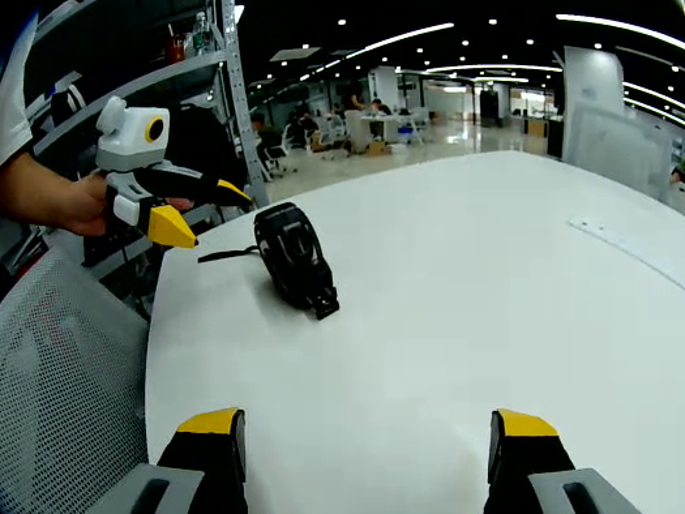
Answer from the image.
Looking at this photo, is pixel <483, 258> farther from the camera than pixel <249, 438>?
yep
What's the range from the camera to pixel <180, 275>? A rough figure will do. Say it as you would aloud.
three hundred sixty-nine millimetres
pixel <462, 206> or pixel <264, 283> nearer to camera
pixel <264, 283>
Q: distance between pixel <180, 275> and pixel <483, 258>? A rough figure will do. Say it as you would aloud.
four hundred twelve millimetres
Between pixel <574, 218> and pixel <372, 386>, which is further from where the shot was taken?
pixel <574, 218>
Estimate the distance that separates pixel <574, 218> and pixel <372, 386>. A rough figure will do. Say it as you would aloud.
four hundred eighteen millimetres
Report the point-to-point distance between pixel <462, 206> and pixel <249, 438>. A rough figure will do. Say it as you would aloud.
four hundred twelve millimetres
